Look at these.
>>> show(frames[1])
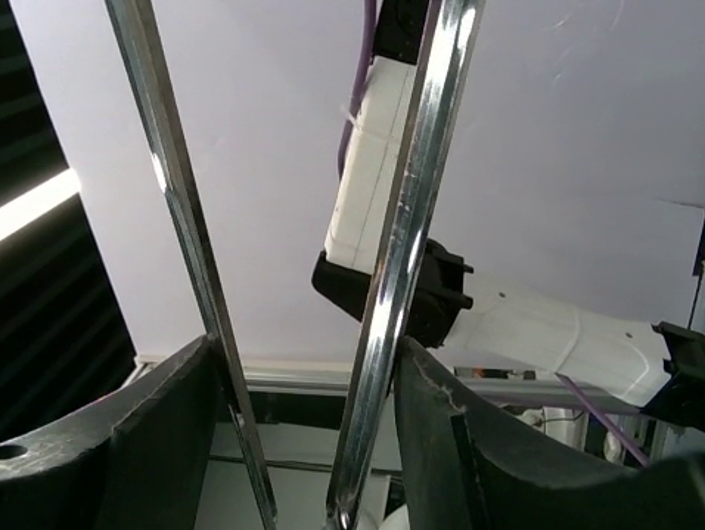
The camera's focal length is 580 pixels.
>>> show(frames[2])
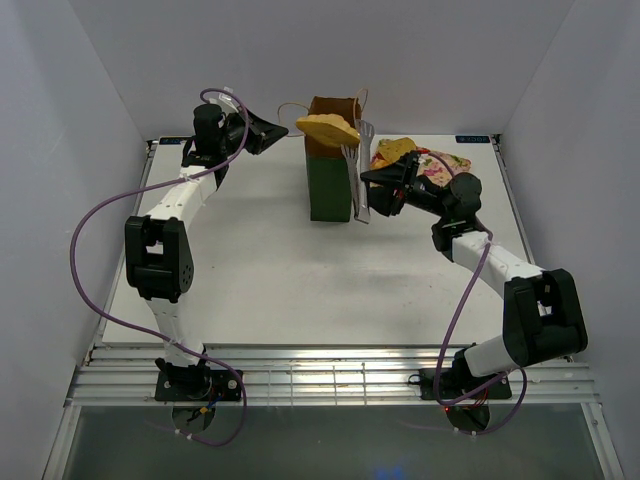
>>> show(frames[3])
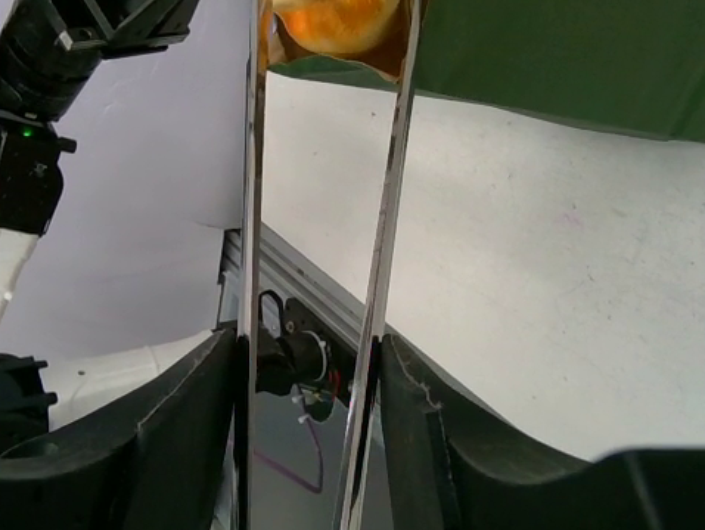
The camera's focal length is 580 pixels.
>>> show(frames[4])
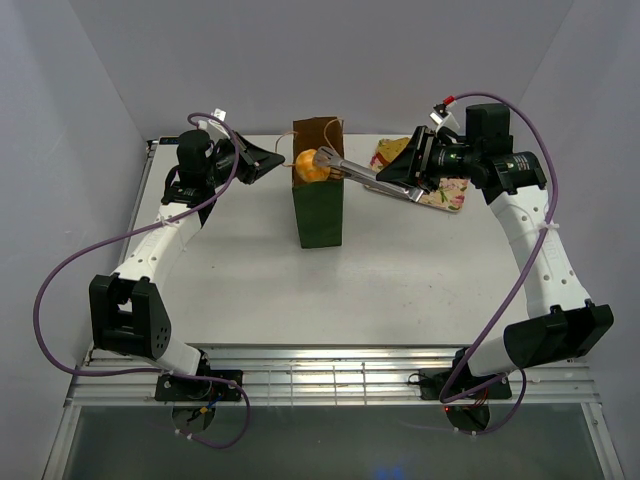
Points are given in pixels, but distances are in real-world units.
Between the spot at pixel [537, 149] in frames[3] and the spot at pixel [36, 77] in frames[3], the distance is 14.8in.
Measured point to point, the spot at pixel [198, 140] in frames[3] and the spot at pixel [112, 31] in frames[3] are 21.9in apart.
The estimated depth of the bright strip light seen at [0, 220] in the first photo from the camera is 87.9in.
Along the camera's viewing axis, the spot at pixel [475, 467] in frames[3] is 2.6in out.
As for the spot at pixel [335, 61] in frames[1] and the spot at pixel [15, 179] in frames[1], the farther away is the spot at pixel [15, 179] in frames[1].
